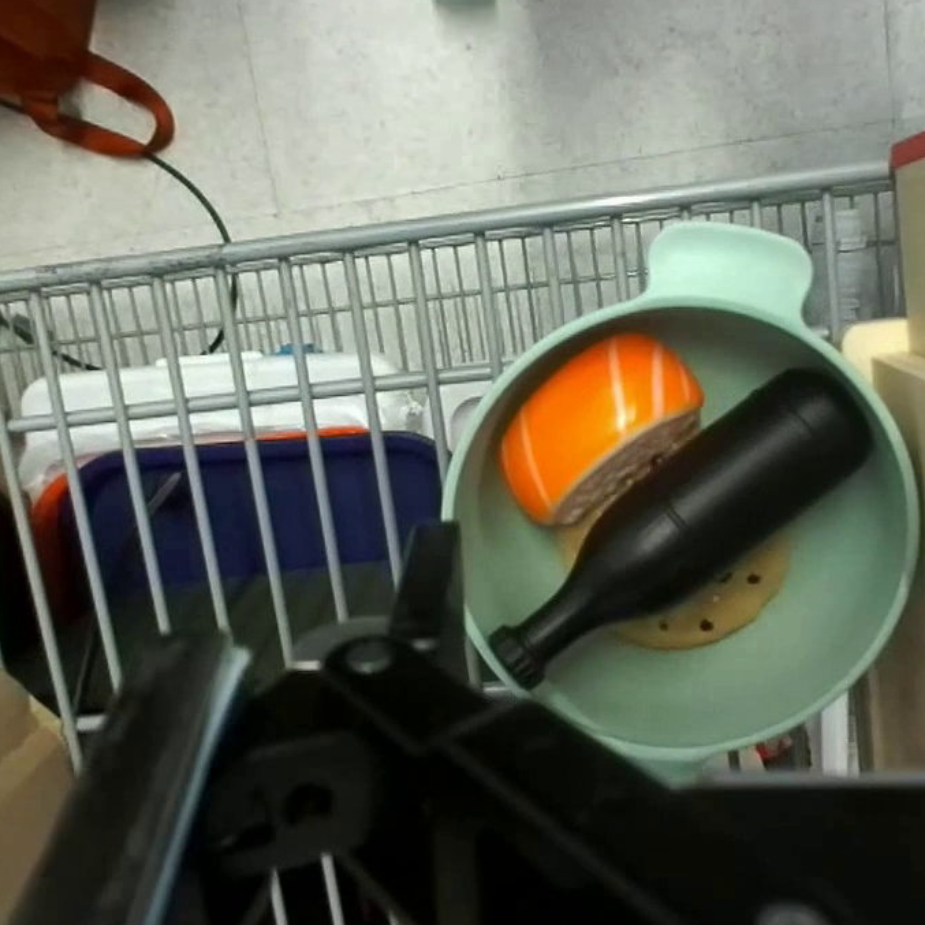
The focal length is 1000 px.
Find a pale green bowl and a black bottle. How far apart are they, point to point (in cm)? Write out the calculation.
Pale green bowl: at (685, 705), depth ≈ 27.3 cm
Black bottle: at (782, 448), depth ≈ 24.8 cm
Difference in the image plane ≈ 7.3 cm
Depth difference = 27.3 - 24.8 = 2.5 cm
Straight-line distance = sqrt(difference in the image plane^2 + depth difference^2) = sqrt(7.3^2 + 2.5^2) = 7.7 cm
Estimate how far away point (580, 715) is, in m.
0.26
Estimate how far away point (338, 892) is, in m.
0.34
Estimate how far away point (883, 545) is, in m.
0.26
